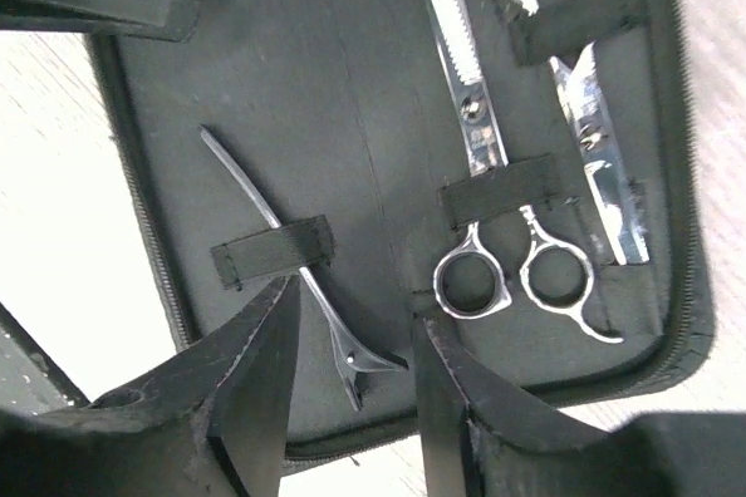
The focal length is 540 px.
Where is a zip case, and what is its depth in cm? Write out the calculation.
Position in the image: (305, 70)
Opposite edges: (144, 239), (689, 121)
Span in pixels = sqrt((689 - 144)^2 + (239 - 121)^2) = 558 px
Physical span ≈ 19.3 cm
Depth = focal length * physical span / span in pixels = 540 * 19.3 / 558 = 18.7 cm
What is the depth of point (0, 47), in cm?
22.6
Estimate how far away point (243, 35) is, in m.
0.197
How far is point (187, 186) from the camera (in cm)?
19.9
